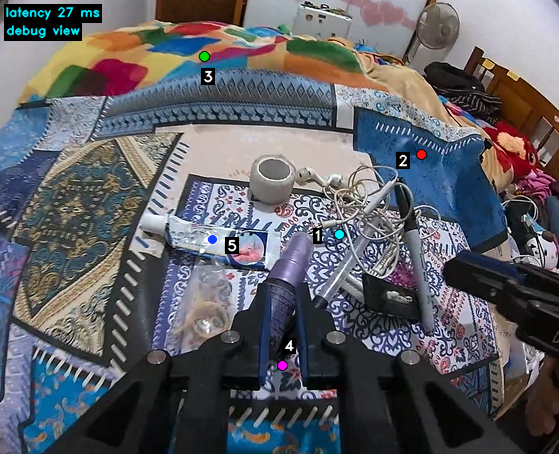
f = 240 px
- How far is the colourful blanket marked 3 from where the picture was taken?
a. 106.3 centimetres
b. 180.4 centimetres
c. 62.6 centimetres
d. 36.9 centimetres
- d
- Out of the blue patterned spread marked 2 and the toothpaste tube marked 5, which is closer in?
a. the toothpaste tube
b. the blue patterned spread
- a
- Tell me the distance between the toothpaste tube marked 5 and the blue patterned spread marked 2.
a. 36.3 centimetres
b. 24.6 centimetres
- a
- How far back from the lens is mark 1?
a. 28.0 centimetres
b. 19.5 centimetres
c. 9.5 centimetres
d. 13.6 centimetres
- b
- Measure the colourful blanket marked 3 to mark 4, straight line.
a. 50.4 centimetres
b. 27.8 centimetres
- a
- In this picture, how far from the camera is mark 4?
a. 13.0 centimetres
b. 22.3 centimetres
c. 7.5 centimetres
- a
